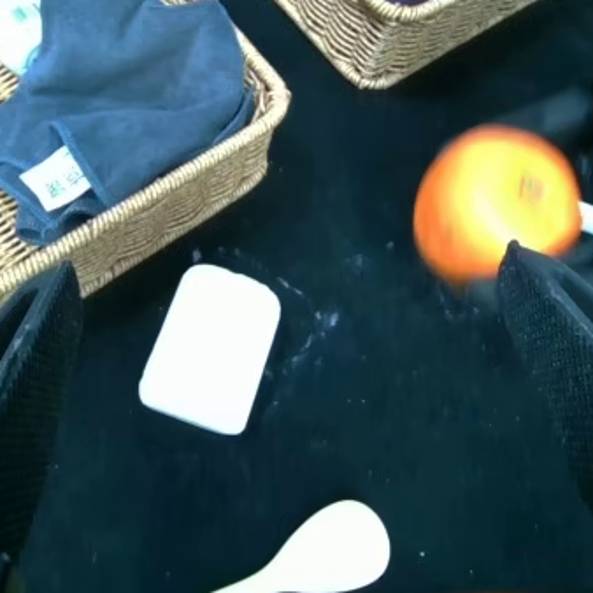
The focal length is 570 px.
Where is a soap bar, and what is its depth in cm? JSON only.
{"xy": [202, 378], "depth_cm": 29.7}
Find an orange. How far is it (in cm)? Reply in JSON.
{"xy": [497, 193], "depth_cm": 24.8}
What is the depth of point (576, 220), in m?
0.25
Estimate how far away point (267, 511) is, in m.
0.30
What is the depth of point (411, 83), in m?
0.42
